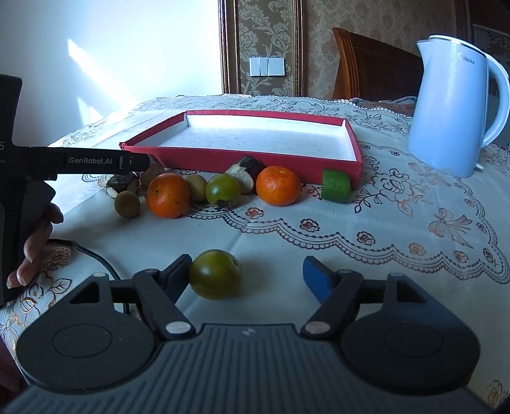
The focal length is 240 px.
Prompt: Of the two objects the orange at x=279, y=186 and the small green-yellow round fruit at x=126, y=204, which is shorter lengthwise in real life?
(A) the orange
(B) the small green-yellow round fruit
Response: (B) the small green-yellow round fruit

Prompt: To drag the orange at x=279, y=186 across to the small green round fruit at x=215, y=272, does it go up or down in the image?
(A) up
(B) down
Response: (B) down

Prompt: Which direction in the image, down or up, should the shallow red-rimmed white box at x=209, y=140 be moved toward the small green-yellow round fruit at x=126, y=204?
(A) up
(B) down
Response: (B) down

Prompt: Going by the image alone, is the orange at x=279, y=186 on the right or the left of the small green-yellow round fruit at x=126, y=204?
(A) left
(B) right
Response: (B) right

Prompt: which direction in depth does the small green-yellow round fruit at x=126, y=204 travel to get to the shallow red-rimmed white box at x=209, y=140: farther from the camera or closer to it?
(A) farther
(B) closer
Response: (A) farther

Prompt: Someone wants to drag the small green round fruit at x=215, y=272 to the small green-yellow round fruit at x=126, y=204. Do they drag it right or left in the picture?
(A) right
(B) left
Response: (B) left

